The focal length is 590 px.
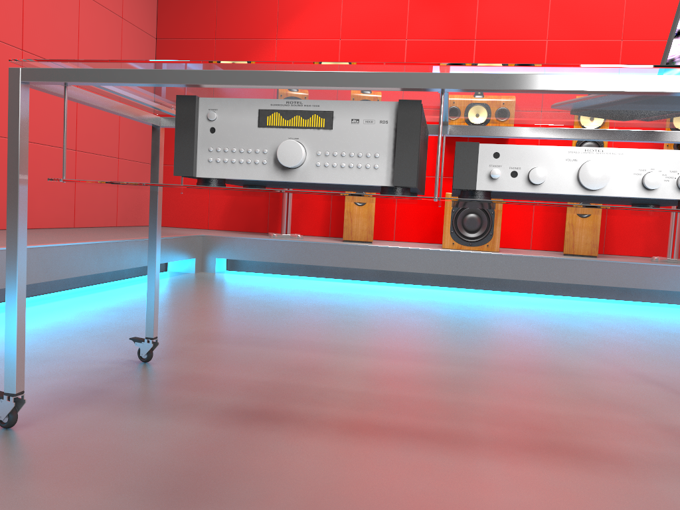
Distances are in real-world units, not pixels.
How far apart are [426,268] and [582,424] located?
2.34 metres

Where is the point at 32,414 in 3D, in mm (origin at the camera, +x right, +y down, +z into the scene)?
(-631, 327, 1210)

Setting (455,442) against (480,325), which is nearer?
(455,442)

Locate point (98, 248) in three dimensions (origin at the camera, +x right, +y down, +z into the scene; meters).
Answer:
(-1.13, -0.03, 2.75)

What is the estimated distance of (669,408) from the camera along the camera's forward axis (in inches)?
58.4

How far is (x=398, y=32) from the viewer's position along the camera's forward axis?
437cm

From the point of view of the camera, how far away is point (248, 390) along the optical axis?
1.45m

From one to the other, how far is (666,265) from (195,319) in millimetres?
2694

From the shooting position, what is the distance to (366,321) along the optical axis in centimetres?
247

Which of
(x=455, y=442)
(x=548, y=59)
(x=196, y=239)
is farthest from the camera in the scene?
(x=548, y=59)

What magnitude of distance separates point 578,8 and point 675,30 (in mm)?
3192

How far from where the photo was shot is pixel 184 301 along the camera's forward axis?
8.91 ft

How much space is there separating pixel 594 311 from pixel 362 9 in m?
2.75

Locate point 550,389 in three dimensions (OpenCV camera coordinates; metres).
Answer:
(0.57, 0.36, 1.60)

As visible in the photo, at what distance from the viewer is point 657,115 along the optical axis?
1234mm

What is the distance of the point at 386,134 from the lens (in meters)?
0.99

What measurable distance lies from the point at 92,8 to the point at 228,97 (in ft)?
10.5

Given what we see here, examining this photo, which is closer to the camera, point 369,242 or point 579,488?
point 579,488

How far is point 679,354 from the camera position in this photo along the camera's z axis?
2135 millimetres

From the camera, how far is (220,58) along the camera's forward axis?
182 inches

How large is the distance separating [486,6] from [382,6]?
2.48 ft

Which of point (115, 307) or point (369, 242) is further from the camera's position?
point (369, 242)

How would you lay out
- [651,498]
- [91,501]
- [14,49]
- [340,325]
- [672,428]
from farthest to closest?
[14,49] > [340,325] > [672,428] > [651,498] > [91,501]
